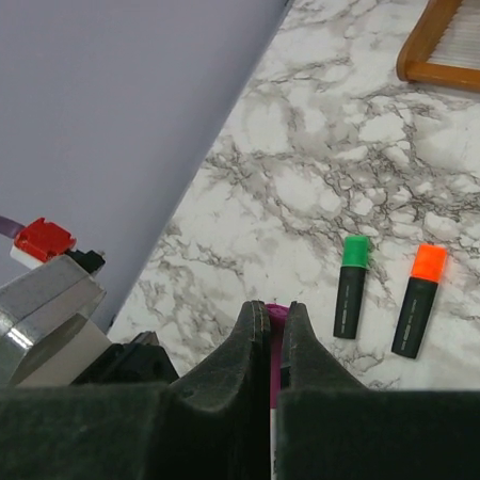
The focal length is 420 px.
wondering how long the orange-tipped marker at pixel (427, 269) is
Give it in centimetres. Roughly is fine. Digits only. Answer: 11
